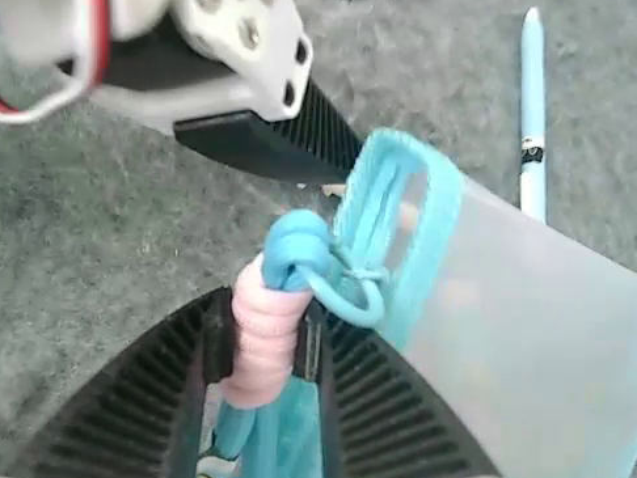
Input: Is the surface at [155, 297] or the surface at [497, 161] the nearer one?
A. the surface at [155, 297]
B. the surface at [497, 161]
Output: A.
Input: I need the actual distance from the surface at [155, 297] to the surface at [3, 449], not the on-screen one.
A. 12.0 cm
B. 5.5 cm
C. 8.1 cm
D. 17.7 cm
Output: C.
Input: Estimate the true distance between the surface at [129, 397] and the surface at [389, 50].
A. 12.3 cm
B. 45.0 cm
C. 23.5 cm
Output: C.
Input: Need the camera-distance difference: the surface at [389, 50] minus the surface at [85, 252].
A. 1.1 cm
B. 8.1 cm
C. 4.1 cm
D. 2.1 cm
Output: C.
